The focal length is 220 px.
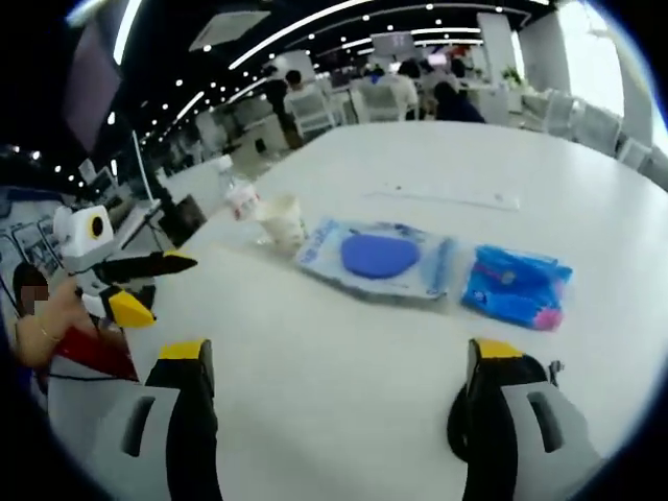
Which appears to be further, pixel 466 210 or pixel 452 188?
pixel 452 188

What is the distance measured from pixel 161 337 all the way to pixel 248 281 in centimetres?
22.3

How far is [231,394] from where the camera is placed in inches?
7.78

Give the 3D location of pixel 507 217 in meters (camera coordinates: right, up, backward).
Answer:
(0.271, 0.047, -0.277)

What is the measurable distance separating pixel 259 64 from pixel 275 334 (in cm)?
512.0

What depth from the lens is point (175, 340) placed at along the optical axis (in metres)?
0.28

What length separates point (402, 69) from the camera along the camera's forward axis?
168.4 cm

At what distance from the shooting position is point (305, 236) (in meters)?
0.35

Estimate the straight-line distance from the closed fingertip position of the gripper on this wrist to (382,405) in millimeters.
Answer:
100

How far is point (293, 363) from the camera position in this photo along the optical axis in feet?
0.71

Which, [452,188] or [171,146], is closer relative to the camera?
[452,188]

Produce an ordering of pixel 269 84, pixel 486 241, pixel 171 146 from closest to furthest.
pixel 486 241, pixel 269 84, pixel 171 146

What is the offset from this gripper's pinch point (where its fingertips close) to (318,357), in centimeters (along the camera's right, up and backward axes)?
(-3.2, -6.3, -8.8)

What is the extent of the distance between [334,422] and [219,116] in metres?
5.19

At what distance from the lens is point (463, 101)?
5.192 feet

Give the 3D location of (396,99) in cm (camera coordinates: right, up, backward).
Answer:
(58.7, 150.3, -185.1)

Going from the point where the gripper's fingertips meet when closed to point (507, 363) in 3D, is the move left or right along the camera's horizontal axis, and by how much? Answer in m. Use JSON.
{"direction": "right", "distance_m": 0.061}

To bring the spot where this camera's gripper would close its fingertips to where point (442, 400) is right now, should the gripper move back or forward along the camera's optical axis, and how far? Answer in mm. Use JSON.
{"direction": "forward", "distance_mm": 20}

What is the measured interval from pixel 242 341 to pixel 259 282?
0.10 metres

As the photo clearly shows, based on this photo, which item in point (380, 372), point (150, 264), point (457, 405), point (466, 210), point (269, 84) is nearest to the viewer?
point (457, 405)

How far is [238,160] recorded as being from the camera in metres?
4.21

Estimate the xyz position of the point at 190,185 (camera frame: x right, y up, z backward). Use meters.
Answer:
(-1.353, 0.562, -1.644)

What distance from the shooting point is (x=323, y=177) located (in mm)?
556

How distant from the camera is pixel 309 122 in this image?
8.018 feet

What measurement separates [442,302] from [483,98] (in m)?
2.87

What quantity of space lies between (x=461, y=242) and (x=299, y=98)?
2675mm

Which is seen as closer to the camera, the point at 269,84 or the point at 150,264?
the point at 150,264
